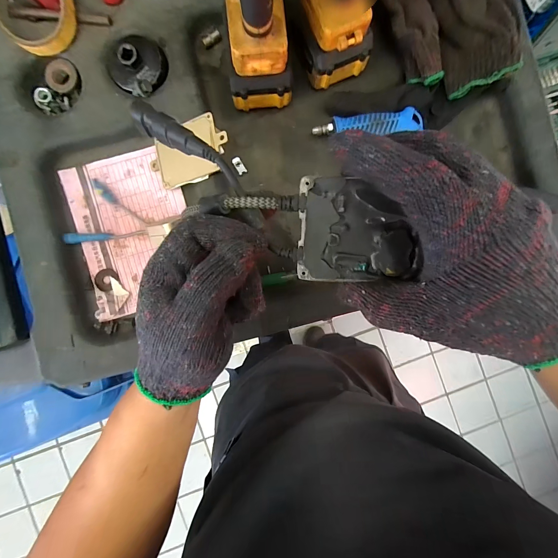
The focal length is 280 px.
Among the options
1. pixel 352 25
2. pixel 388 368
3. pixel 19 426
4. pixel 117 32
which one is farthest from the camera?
pixel 19 426

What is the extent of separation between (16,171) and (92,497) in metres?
0.371

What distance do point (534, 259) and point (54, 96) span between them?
52.0cm

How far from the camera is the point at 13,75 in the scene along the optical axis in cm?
35.6

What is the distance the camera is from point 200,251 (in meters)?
0.188

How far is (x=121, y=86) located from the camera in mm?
353

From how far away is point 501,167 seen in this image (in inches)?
15.61

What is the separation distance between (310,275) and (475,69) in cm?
36.7

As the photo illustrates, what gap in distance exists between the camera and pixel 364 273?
0.626 ft

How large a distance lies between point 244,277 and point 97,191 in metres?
0.312

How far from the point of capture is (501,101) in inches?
15.16

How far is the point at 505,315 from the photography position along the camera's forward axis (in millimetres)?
144

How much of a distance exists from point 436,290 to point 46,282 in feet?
1.353

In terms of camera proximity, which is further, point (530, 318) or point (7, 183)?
point (7, 183)

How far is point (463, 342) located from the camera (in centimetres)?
16.3

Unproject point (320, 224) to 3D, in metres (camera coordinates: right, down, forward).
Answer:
(0.028, -0.036, 0.190)

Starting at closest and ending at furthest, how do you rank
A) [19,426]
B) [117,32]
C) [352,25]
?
[352,25]
[117,32]
[19,426]

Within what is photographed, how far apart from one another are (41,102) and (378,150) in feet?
1.475

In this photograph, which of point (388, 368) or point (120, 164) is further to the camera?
point (388, 368)

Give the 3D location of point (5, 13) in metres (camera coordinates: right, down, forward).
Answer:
(-0.325, -0.316, 0.337)

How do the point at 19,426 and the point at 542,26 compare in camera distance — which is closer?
the point at 542,26

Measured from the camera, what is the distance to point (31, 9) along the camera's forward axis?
34.2 cm

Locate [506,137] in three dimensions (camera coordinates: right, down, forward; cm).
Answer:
(31.3, -19.5, 39.0)
